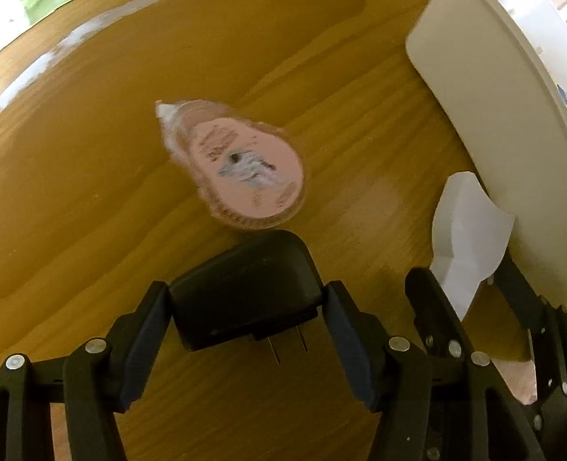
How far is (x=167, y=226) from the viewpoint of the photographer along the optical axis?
12.6 cm

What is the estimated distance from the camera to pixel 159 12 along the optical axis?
134 millimetres

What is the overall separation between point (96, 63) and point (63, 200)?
82 millimetres

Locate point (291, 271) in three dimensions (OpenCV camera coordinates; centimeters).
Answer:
(0.3, 1.5, 11.0)

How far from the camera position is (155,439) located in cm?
11.4

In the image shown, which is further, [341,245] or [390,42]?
[390,42]

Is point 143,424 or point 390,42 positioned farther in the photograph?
point 390,42

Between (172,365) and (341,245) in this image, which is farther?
(341,245)

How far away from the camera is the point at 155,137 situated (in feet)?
0.421

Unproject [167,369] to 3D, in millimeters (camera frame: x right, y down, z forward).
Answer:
(-52, 67, 120)

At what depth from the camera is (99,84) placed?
0.123 m

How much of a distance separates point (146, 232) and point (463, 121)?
194 mm

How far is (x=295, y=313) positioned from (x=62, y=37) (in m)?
0.211

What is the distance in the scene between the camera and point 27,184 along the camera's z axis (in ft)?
0.362

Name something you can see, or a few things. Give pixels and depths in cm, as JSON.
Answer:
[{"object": "black plug adapter", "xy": [244, 290], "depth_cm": 10.7}, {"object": "pink tape dispenser", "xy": [244, 173], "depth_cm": 11.8}, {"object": "wooden table", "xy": [52, 226], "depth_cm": 11.3}]

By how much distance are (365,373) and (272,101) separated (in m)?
0.130

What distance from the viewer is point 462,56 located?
12.4 cm

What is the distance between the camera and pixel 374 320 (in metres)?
0.094
